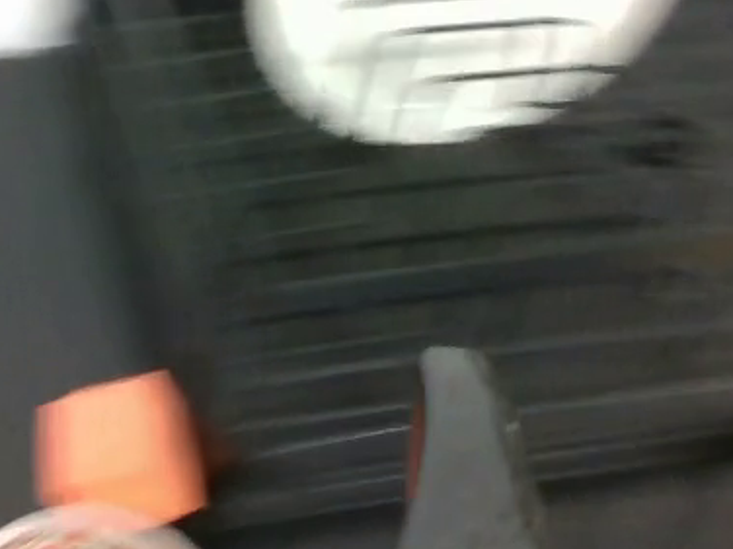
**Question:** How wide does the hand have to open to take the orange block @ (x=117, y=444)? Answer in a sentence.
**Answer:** The real-world width of the orange block @ (x=117, y=444) is close to 4.4 centimetres.

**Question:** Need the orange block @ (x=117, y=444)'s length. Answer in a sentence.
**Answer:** The span of the orange block @ (x=117, y=444) along its longest direction is 6.4 centimetres.

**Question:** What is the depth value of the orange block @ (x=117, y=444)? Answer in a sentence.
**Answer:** From where the picture was taken, the orange block @ (x=117, y=444) is about 42.0 centimetres away.

